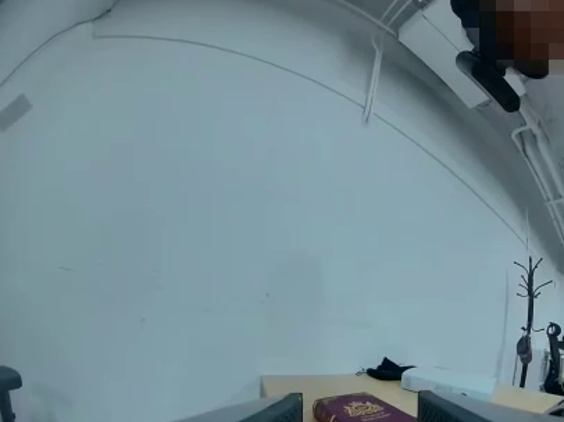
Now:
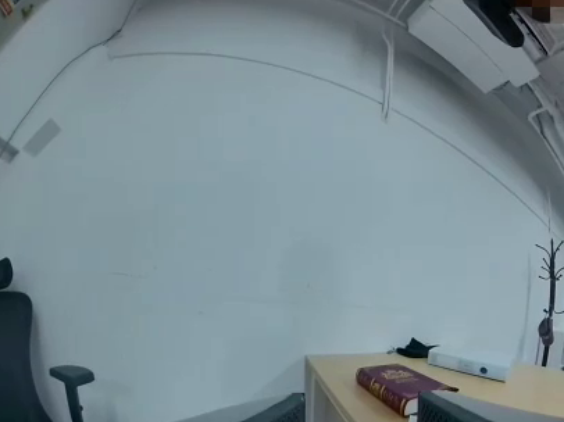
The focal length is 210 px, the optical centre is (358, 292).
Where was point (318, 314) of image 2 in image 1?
[277, 330]
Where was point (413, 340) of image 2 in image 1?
[385, 360]
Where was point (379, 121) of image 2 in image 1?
[360, 125]
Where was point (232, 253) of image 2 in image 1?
[182, 255]
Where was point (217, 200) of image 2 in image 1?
[172, 194]
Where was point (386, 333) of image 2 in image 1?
[357, 353]
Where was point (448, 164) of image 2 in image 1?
[428, 176]
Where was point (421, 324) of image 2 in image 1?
[394, 343]
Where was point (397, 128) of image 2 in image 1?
[379, 134]
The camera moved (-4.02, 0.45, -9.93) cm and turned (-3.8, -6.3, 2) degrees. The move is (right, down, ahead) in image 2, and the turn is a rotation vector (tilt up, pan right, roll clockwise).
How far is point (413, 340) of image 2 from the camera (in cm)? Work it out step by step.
Match in image 1: (385, 360)
Lens distortion: small
Without the rotation = (385, 360) rotated by (3.8, 6.3, -2) degrees = (410, 345)
Shift in y = 345 - 340 = 5 px, too small to triangulate
Depth by eye ≈ 107.2 cm
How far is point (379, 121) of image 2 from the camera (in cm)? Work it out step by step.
Match in image 1: (360, 125)
Lens distortion: too large to triangulate
Depth by eye ≈ 95.6 cm
